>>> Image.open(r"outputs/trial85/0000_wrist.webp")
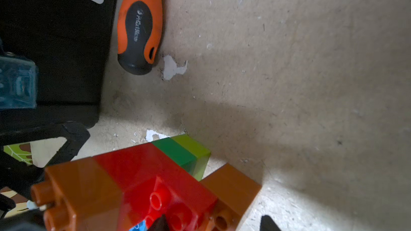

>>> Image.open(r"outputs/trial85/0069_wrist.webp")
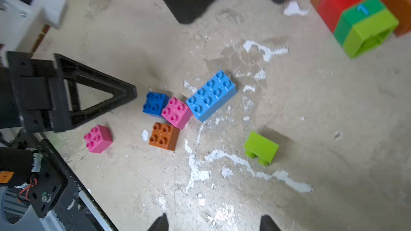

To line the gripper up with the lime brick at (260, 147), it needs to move five centimetres to the right.
